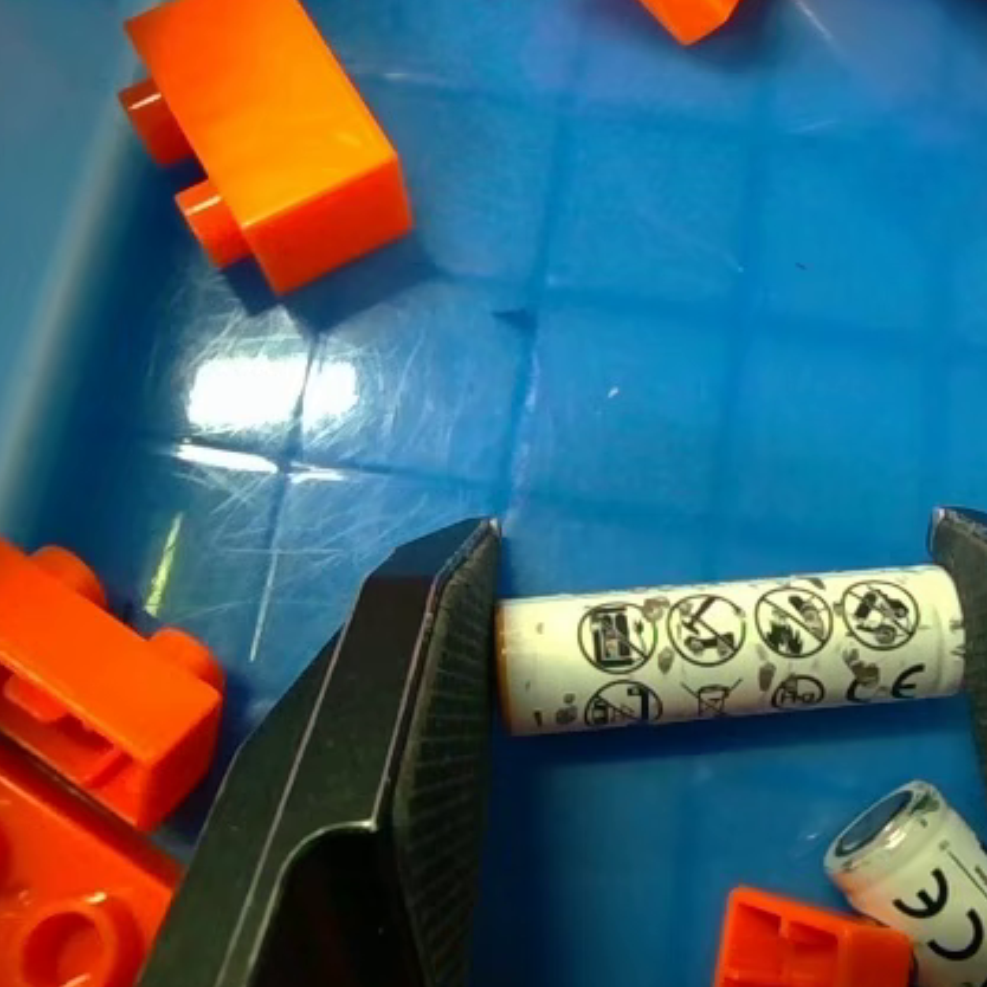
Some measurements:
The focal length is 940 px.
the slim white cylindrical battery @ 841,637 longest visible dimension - 5 cm
